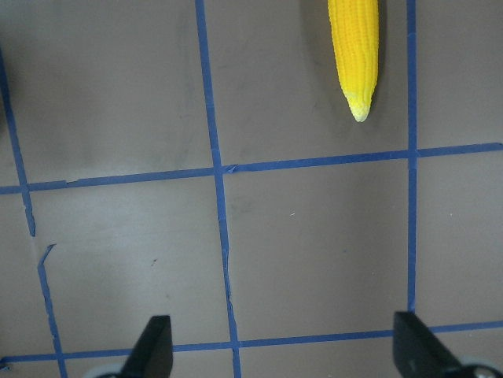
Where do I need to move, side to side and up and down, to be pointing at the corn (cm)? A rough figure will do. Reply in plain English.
It needs 9 centimeters to the right and 18 centimeters up.
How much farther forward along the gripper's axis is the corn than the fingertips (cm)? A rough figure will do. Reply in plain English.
24 centimeters along the approach axis.
